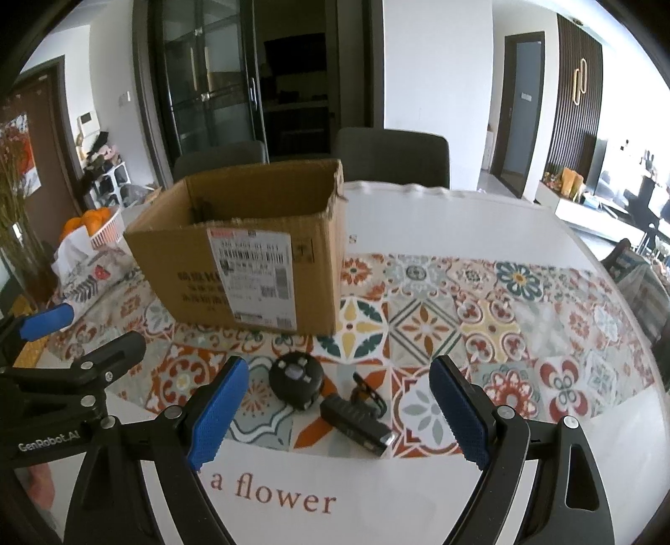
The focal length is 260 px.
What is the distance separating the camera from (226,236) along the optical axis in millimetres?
198

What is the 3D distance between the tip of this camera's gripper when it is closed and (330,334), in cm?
15.7

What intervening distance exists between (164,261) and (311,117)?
10.511 ft

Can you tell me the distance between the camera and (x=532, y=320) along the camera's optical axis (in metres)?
0.29

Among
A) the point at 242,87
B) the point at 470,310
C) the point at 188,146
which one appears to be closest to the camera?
the point at 470,310

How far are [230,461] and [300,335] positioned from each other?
16.4 cm

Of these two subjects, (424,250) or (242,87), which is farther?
(242,87)

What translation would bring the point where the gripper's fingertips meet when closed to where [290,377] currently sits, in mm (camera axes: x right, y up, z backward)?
(-46, -46, -99)

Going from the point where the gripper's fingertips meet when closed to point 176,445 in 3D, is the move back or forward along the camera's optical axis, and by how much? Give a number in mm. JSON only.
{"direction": "back", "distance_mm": 75}

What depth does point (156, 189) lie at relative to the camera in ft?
4.75

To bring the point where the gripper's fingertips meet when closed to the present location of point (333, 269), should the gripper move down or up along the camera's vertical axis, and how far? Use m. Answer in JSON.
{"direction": "up", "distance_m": 0.053}

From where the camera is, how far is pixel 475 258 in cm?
38.8

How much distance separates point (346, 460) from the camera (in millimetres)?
193

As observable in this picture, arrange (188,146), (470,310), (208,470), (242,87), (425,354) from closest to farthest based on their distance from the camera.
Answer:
1. (208,470)
2. (425,354)
3. (470,310)
4. (242,87)
5. (188,146)

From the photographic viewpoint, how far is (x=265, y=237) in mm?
196

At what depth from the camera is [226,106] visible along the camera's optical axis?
120.1 centimetres

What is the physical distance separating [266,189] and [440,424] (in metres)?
0.34

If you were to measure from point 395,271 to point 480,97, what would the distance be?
136.5cm

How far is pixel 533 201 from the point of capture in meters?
2.01

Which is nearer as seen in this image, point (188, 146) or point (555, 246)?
point (555, 246)

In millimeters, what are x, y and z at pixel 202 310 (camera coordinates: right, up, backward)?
(-165, -27, -281)

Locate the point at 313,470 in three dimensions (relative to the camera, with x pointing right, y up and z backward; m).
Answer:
(-0.022, -0.161, -0.187)

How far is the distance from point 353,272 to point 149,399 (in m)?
0.33

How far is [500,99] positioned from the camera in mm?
2203

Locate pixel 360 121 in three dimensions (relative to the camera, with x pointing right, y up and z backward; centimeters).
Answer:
(13.6, 102.7, -134.4)

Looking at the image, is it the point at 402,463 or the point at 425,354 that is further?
the point at 425,354

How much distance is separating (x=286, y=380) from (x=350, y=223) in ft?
1.07
